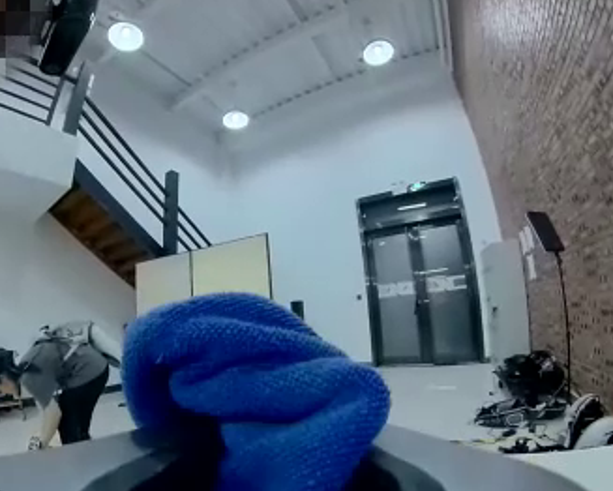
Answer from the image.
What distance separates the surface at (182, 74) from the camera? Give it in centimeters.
497.8
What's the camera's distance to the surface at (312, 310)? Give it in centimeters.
530.3
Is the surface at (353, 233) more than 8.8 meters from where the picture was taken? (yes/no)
no
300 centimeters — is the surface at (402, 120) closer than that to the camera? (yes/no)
no
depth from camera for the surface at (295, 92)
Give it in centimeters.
597.7
